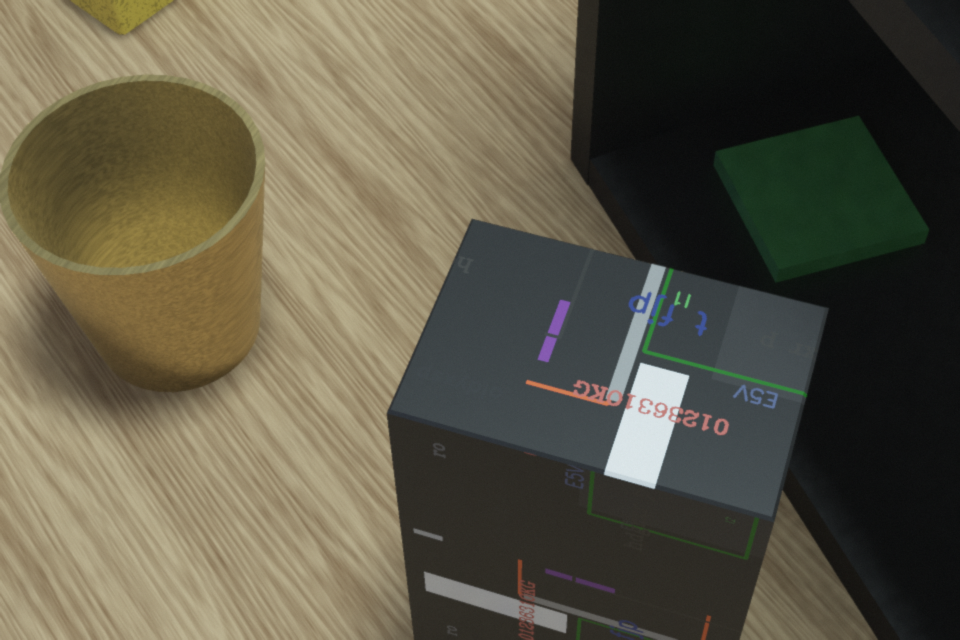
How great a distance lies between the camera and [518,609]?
42.3 centimetres

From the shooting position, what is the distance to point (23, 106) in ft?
2.166

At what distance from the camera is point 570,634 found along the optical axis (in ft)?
1.394

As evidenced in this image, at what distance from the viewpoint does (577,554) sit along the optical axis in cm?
38.6

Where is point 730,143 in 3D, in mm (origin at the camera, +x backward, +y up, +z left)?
(-621, 71, -101)

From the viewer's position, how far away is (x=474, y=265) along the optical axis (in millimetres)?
385

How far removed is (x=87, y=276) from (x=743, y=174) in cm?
25.5

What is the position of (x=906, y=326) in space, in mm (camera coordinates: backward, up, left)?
(-567, -2, -157)

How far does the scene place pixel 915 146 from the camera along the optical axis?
0.618 metres

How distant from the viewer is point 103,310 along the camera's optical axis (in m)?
0.518

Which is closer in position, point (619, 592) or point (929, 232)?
point (619, 592)

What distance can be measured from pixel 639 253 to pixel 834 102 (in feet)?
0.360

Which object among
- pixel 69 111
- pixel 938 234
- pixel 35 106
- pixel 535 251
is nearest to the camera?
pixel 535 251

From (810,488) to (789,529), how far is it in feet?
0.061

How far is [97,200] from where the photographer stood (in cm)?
56.9

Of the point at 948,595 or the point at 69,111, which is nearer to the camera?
the point at 948,595
